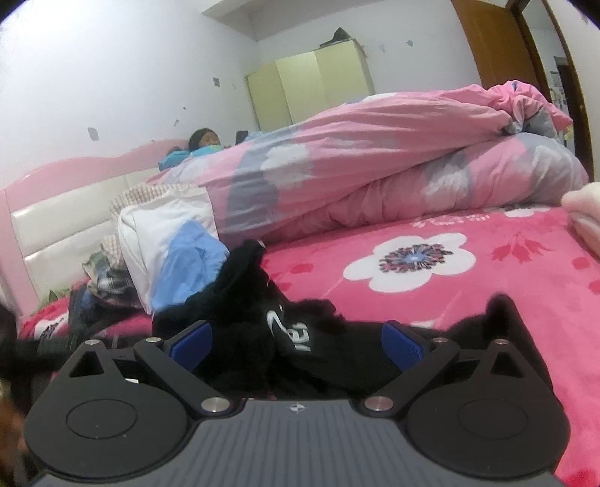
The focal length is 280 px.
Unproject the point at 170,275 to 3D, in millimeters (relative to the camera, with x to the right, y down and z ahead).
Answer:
(-251, 36, 512)

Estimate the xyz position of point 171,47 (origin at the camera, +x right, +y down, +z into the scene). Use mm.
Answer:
(-903, -1497, 1434)

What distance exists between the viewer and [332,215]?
737 mm

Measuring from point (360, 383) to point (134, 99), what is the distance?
177.3 cm

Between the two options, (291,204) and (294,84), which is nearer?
(291,204)

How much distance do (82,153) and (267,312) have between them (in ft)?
4.39

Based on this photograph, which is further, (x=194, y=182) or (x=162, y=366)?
(x=194, y=182)

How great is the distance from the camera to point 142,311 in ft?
1.76

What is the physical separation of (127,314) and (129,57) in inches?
64.19

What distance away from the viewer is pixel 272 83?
211.8cm

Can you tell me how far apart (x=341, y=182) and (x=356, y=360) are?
0.48 meters

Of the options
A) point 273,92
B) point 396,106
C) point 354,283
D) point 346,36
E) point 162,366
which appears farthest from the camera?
point 273,92

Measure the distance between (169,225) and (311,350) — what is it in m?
0.47

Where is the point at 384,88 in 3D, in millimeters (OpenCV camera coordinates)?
(797, -1539, 2142)

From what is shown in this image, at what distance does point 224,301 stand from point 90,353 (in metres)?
0.25

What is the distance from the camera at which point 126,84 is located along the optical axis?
1.18 meters

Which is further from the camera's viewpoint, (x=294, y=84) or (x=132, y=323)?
(x=294, y=84)

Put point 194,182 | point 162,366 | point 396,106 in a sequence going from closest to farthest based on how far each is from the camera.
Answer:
point 162,366
point 396,106
point 194,182

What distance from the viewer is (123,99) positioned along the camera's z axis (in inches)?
46.26

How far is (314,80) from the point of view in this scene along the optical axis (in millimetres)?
2008

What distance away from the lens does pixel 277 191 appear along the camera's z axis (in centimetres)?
67.2

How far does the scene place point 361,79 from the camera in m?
1.90

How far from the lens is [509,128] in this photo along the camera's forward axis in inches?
23.03
